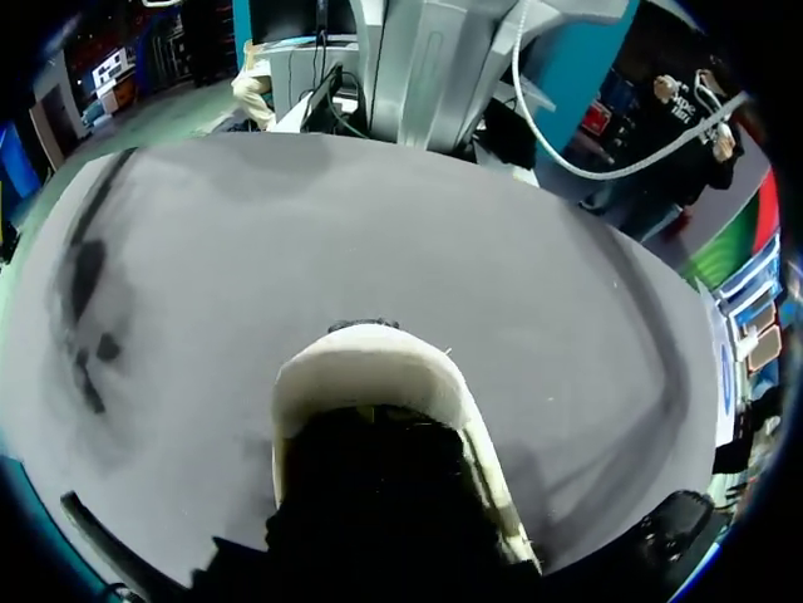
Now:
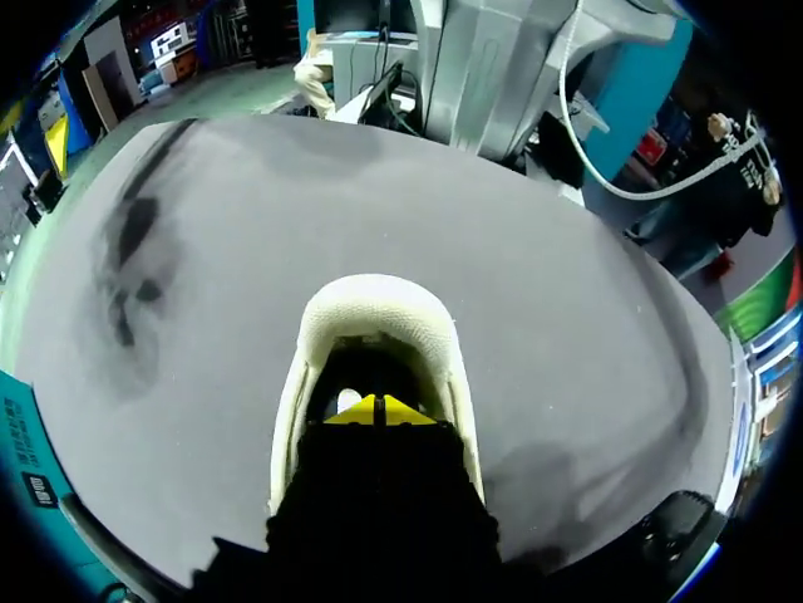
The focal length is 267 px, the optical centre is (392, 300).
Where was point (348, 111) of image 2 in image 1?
[289, 120]
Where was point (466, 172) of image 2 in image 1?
[419, 169]
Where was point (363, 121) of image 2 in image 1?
[306, 128]
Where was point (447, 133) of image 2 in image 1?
[394, 131]
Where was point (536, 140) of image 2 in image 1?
[482, 126]
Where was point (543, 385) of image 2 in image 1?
[534, 376]
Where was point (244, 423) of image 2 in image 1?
[239, 474]
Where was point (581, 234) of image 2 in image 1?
[545, 218]
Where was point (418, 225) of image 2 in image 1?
[381, 233]
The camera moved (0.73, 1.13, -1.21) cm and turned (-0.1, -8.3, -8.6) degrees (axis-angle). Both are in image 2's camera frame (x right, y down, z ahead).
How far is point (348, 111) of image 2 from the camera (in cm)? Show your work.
Match in image 1: (289, 120)
Lens distortion: too large to triangulate
Depth by eye ~ 67.5 cm
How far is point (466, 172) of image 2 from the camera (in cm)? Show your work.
Match in image 1: (419, 169)
Lens distortion: too large to triangulate
Depth by eye ~ 26.6 cm
